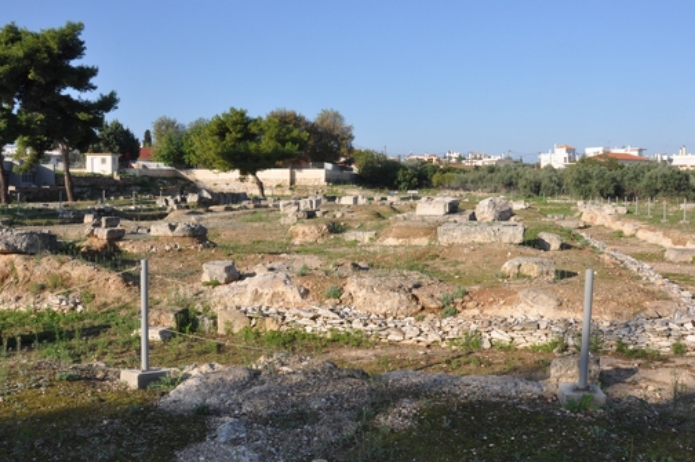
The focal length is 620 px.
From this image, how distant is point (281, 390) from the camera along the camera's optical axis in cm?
651

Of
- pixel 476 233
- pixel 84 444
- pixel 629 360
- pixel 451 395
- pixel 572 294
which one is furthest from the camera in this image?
pixel 476 233

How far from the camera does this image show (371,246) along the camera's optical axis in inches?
812

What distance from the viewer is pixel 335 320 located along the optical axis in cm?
1119

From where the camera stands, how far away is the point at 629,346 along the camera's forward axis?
10.1 metres

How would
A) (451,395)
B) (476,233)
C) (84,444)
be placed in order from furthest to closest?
(476,233)
(451,395)
(84,444)

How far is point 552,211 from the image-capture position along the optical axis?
41642mm

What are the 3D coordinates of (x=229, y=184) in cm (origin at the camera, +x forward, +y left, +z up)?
(6585, 1259, 501)

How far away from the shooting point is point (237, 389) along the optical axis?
6.70m

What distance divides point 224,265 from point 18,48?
89.4ft

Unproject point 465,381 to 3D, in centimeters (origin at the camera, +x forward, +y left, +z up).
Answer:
(715, -136, -173)

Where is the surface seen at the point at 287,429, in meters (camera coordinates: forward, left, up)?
(5.49, 0.53, -1.76)

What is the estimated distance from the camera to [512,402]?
638cm

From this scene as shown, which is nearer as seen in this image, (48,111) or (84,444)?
(84,444)

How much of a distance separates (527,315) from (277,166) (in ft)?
172

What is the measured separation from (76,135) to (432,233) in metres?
25.1

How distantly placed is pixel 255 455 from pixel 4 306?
398 inches

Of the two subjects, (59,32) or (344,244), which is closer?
(344,244)

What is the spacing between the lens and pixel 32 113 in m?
32.5

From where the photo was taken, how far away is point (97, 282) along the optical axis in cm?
1321

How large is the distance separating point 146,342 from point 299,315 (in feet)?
14.3

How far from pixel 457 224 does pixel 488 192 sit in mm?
45196

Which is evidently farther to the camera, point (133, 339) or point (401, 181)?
point (401, 181)
